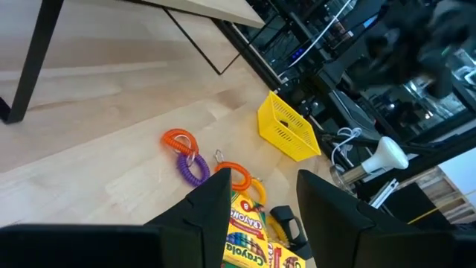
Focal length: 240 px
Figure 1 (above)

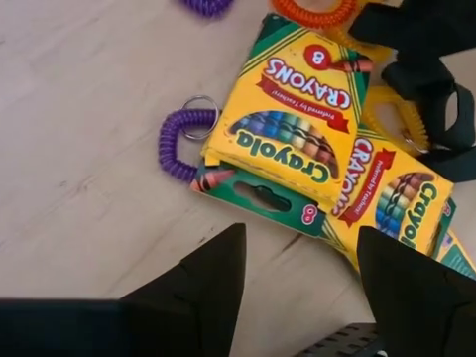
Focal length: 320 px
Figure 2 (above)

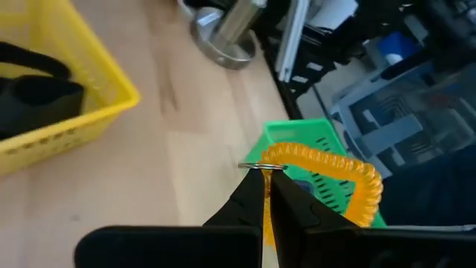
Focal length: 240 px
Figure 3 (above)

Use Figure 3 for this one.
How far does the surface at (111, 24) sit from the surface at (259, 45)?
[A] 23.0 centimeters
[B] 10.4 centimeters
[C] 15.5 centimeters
A
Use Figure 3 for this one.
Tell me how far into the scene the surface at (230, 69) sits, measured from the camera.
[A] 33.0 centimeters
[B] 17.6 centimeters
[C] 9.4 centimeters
A
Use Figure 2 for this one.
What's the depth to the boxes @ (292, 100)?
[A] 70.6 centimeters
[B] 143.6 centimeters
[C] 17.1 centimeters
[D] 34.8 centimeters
C
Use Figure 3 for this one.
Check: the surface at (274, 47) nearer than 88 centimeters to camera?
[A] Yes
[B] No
A
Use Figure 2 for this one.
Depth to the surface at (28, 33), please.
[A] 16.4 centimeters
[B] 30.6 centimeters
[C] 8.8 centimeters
A
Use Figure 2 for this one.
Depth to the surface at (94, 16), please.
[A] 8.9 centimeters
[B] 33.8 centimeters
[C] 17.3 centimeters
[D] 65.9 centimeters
C
